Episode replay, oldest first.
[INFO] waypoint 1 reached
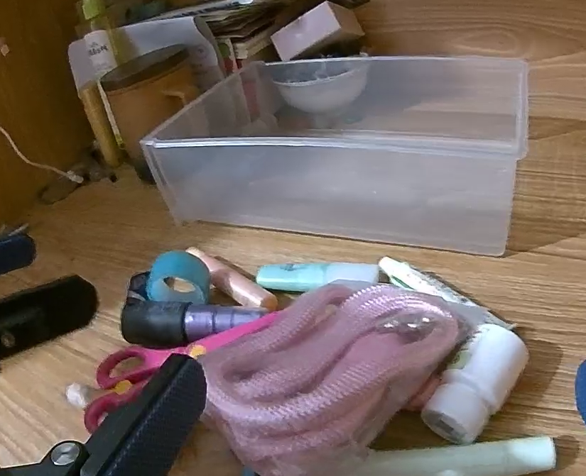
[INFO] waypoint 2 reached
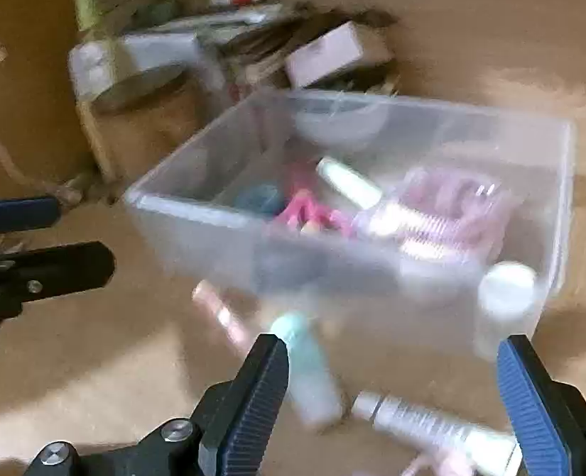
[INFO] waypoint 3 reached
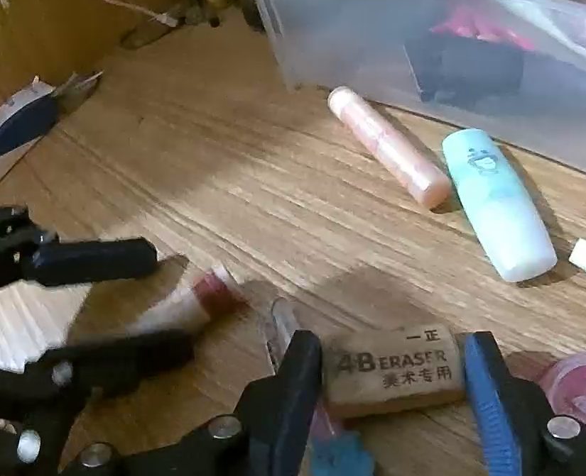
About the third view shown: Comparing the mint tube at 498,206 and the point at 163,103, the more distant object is the point at 163,103.
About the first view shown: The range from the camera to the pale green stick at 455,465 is 14.4cm.
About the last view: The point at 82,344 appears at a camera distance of 13.7cm.
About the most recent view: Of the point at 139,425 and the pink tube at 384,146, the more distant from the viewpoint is the pink tube at 384,146.
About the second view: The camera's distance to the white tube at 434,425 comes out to 18.0cm.
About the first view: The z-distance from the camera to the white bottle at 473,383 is 15.6cm.
